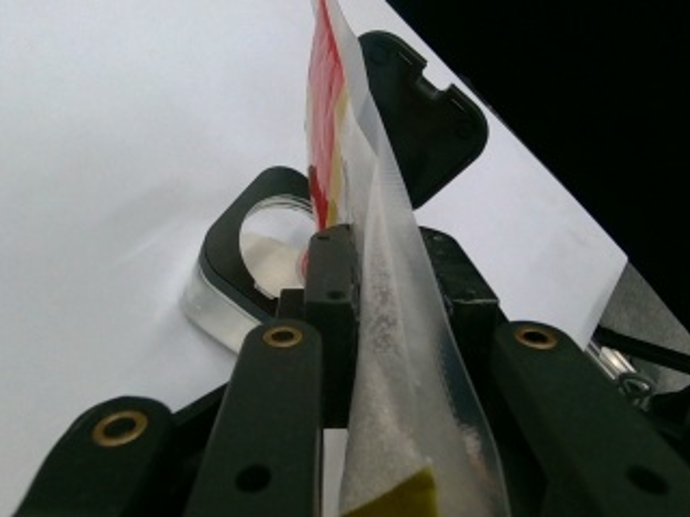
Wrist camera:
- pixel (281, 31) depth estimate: 38.6 centimeters
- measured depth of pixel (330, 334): 8.3 centimeters
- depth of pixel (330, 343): 8.4 centimeters
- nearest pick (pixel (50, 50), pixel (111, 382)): pixel (111, 382)
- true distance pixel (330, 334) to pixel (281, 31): 36.8 centimeters
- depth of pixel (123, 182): 28.4 centimeters
